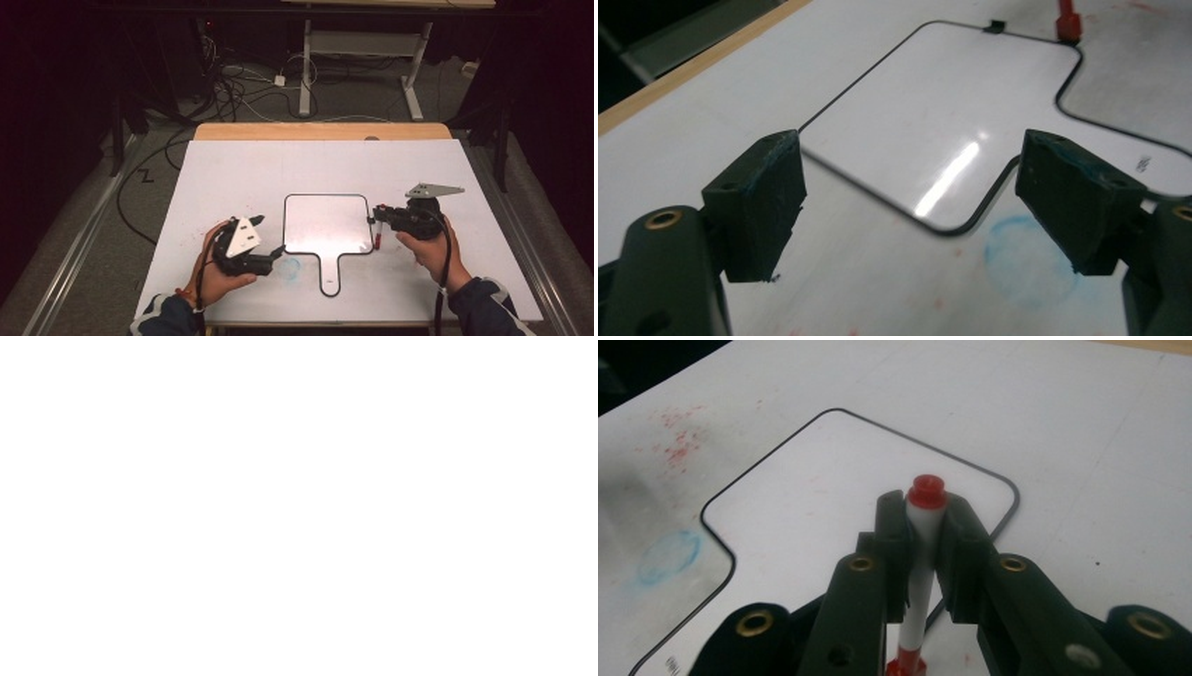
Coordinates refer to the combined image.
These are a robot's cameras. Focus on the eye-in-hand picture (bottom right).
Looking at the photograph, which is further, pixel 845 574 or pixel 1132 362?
pixel 1132 362

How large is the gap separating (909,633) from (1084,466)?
17.9 cm

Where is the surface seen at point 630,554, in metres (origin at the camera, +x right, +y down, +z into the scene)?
(-0.208, 0.037, 0.238)

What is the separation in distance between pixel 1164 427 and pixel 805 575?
0.892 ft

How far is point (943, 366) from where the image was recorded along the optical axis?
31.6cm

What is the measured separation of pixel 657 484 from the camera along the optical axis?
285 mm

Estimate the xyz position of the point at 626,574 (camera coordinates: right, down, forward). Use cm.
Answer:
(-20.1, 5.0, 22.7)

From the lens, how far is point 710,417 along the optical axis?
338mm

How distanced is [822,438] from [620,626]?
197 mm

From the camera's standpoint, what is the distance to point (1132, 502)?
188 mm

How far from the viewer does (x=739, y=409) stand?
1.105 ft

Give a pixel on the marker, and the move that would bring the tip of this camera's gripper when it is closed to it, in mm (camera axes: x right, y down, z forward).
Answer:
(923, 543), offset (0, 4, -21)

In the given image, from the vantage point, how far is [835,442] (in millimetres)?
267

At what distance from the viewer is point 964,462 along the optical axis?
8.90 inches

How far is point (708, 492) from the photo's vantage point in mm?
265

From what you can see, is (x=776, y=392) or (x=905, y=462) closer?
(x=905, y=462)

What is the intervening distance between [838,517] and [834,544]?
23mm

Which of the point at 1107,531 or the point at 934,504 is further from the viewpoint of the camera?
the point at 1107,531
